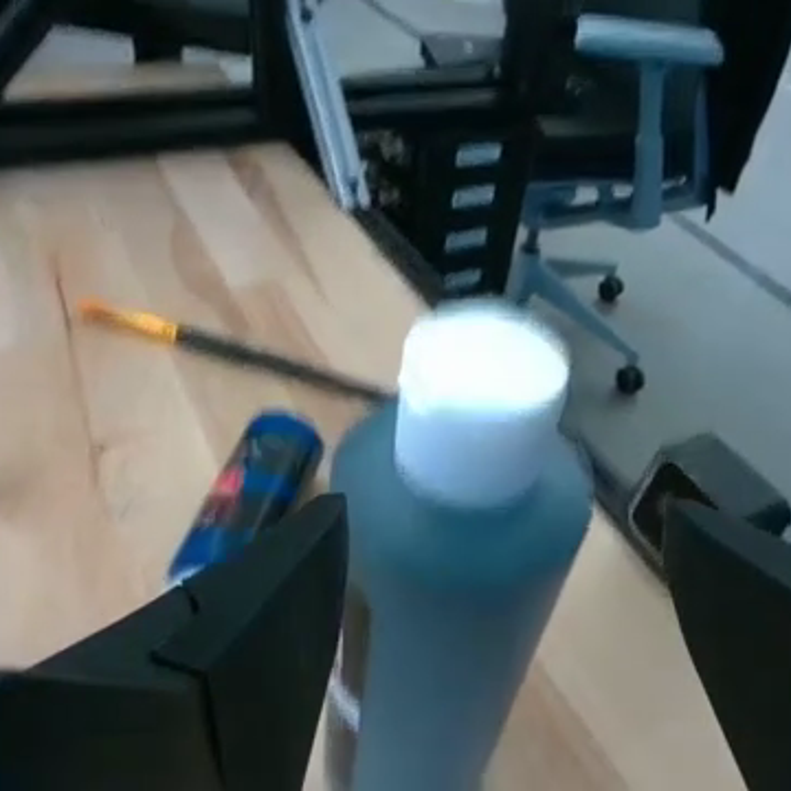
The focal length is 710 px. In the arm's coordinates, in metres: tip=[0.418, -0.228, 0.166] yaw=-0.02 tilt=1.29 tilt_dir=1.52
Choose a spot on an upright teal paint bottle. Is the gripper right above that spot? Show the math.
Upright teal paint bottle: at (455, 576)
Going straight down, the gripper lands at: (490, 599)
Error right in the image ~ -0.007 m
Error up in the image ~ 0.002 m
Image right, in the arm's axes = (cos(yaw), sin(yaw)) = (cos(-0.02), sin(-0.02)) = (1.000, -0.020)
Image up, in the arm's axes = (-sin(yaw), cos(yaw)) = (0.020, 1.000)
Move = error right * image right + error up * image up = -0.007 * (1.000, -0.020) + 0.002 * (0.020, 1.000) = (-0.007, 0.002) m
Target = tip + move = (0.418, -0.228) + (-0.007, 0.002) = (0.411, -0.226) m
Distance to move = sqrt((-0.007)**2 + 0.002**2) = 0.007 m
Lined up (within 0.02 m)? 0.007 < 0.02, so yes
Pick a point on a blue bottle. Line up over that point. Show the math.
Blue bottle: at (244, 493)
Going straight down, the gripper lands at: (490, 599)
Error right in the image ~ -0.069 m
Error up in the image ~ 0.106 m
Image right, in the arm's axes = (cos(yaw), sin(yaw)) = (cos(-0.02), sin(-0.02)) = (1.000, -0.020)
Image up, in the arm's axes = (-sin(yaw), cos(yaw)) = (0.020, 1.000)
Move = error right * image right + error up * image up = -0.069 * (1.000, -0.020) + 0.106 * (0.020, 1.000) = (-0.067, 0.107) m
Target = tip + move = (0.418, -0.228) + (-0.067, 0.107) = (0.351, -0.121) m
Distance to move = sqrt((-0.067)**2 + 0.107**2) = 0.126 m
Lined up to begin with (within 0.02 m)? 0.126 >= 0.02, so no
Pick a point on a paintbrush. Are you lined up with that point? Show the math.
Paintbrush: at (209, 341)
Going straight down, the gripper lands at: (490, 599)
Error right in the image ~ -0.113 m
Error up in the image ~ 0.223 m
Image right, in the arm's axes = (cos(yaw), sin(yaw)) = (cos(-0.02), sin(-0.02)) = (1.000, -0.020)
Image up, in the arm's axes = (-sin(yaw), cos(yaw)) = (0.020, 1.000)
Move = error right * image right + error up * image up = -0.113 * (1.000, -0.020) + 0.223 * (0.020, 1.000) = (-0.109, 0.225) m
Target = tip + move = (0.418, -0.228) + (-0.109, 0.225) = (0.309, -0.003) m
Distance to move = sqrt((-0.109)**2 + 0.225**2) = 0.250 m
Lined up (within 0.02 m)? 0.250 >= 0.02, so no
